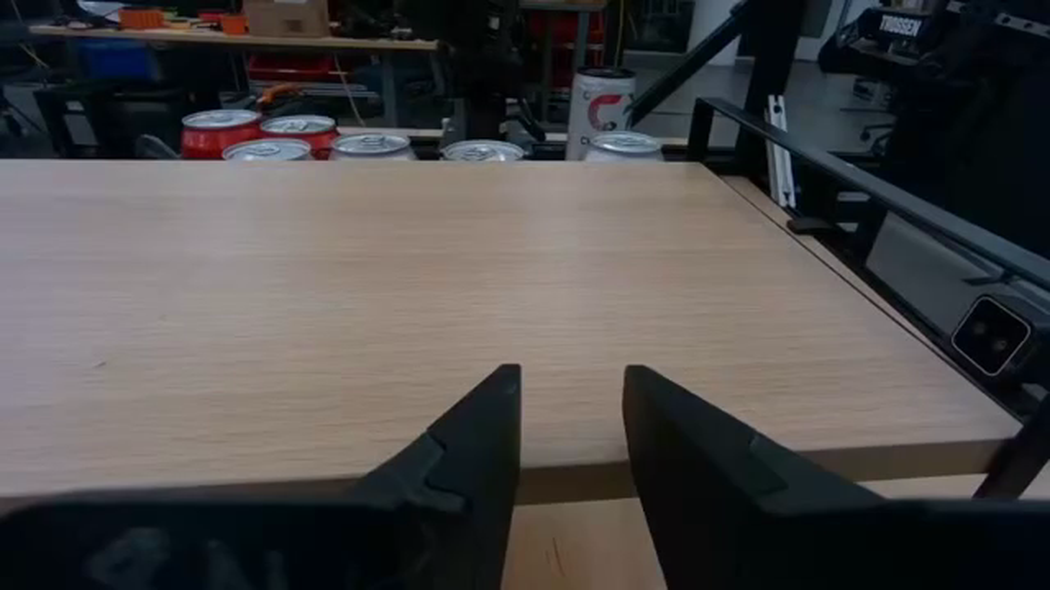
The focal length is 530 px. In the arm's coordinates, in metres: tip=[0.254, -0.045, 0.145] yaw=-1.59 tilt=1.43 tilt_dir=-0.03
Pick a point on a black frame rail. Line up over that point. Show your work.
Black frame rail: at (1019, 461)
Going straight down, the gripper lands at: (572, 432)
Error right in the image ≈ 0.100 m
Error up in the image ≈ -0.001 m
Image right, in the arm's axes = (cos(yaw), sin(yaw)) = (cos(-1.59), sin(-1.59)) = (-0.019, -1.000)
Image up, in the arm's axes = (-sin(yaw), cos(yaw)) = (1.000, -0.019)
Move = error right · image right + error up · image up = 0.100 · (-0.019, -1.000) + (-0.001) · (1.000, -0.019) = (-0.003, -0.100) m
Goal = tip + move = (0.254, -0.045) + (-0.003, -0.100) = (0.251, -0.145) m
Length of the move = √((-0.003)² + (-0.100)²) = 0.100 m
Already lined up (within 0.02 m)? 0.100 ≥ 0.02, so no
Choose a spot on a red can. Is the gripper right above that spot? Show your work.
Red can: at (217, 130)
Going straight down, the gripper lands at: (572, 432)
Error right in the image ≈ -0.245 m
Error up in the image ≈ 0.322 m
Image right, in the arm's axes = (cos(yaw), sin(yaw)) = (cos(-1.59), sin(-1.59)) = (-0.019, -1.000)
Image up, in the arm's axes = (-sin(yaw), cos(yaw)) = (1.000, -0.019)
Move = error right · image right + error up · image up = -0.245 · (-0.019, -1.000) + 0.322 · (1.000, -0.019) = (0.327, 0.239) m
Goal = tip + move = (0.254, -0.045) + (0.327, 0.239) = (0.581, 0.194) m
Length of the move = √(0.327² + 0.239²) = 0.405 m
Lined up (within 0.02 m)? 0.405 ≥ 0.02, so no
